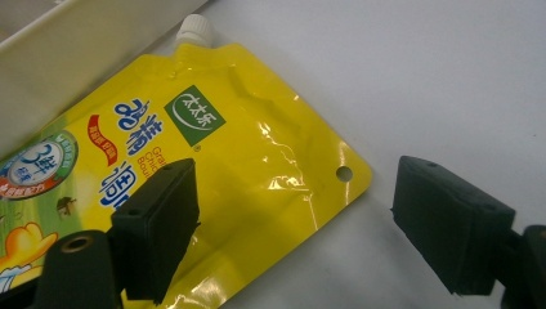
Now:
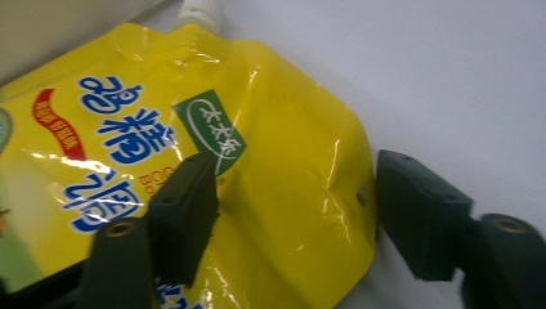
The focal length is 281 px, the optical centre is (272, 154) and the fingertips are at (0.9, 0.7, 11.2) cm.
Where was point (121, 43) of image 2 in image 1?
[140, 70]
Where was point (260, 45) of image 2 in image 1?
[236, 48]
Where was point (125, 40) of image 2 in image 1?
[142, 68]
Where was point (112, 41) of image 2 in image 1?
[134, 70]
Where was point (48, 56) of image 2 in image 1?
[91, 85]
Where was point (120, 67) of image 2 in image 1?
[139, 89]
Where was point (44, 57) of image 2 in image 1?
[88, 86]
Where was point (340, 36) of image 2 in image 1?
[314, 35]
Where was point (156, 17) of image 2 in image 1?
[167, 42]
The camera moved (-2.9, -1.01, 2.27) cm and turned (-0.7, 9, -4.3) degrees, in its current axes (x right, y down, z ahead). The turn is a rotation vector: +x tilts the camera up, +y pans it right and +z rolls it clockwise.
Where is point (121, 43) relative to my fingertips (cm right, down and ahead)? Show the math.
In image 1: (140, 70)
Lens distortion: small
Without the rotation = (140, 70) rotated by (0.7, -9, 4.3) degrees = (88, 46)
Shift in x = 88 - 121 = -33 px
Pixels from centre = 88 - 272 = -184 px
Depth = (focal length * move right - pixels from centre * move ahead) / shift = (281 * (-2.9) - (-184) * 2.27) / (-33) = (-814.9 - (-417.68)) / (-33) = -397.22 / (-33) = 12.0 cm
Right of the camera = (x - centre x) * depth / focal length = (121 - 272) * 12.0 / 281 = -6.4 cm
Down from the camera = (y - centre y) * depth / focal length = (43 - 154) * 12.0 / 281 = -4.7 cm
Offset = (right, down, depth) - fingertips = (-6.4, -4.7, 12.0) - (0.9, 0.7, 11.2) = (-7.3, -5.4, 0.8) cm
Between the fingers? no
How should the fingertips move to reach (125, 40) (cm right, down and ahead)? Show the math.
In image 1: (142, 68)
Lens distortion: small
Without the rotation = (142, 68) rotated by (0.7, -9, 4.3) degrees = (91, 44)
Shift in x = 91 - 125 = -34 px
Pixels from centre = 91 - 272 = -181 px
Depth = (focal length * move right - pixels from centre * move ahead) / shift = (281 * (-2.9) - (-181) * 2.27) / (-34) = (-814.9 - (-410.87)) / (-34) = -404.03 / (-34) = 11.9 cm
Right of the camera = (x - centre x) * depth / focal length = (125 - 272) * 11.9 / 281 = -6.2 cm
Down from the camera = (y - centre y) * depth / focal length = (40 - 154) * 11.9 / 281 = -4.8 cm
Offset = (right, down, depth) - fingertips = (-6.2, -4.8, 11.9) - (0.9, 0.7, 11.2) = (-7.1, -5.5, 0.7) cm
Between the fingers? no
